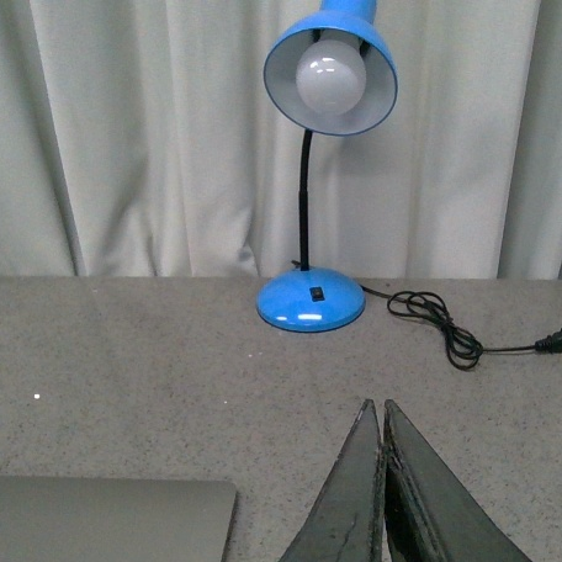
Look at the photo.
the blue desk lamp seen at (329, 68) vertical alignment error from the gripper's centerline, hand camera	up: 3.5 centimetres
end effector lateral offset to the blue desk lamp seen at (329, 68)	left: 0.7 centimetres
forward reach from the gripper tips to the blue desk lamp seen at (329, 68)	36.0 centimetres
